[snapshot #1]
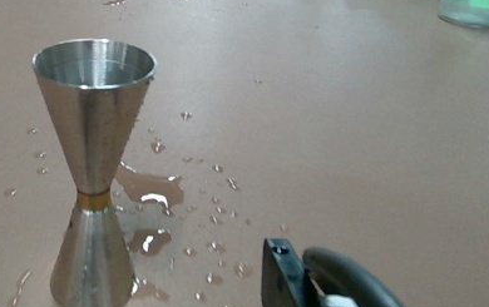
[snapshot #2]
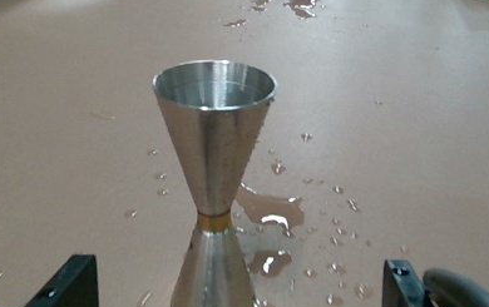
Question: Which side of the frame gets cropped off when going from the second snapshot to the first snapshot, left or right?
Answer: Left

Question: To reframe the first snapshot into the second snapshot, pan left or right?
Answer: Left

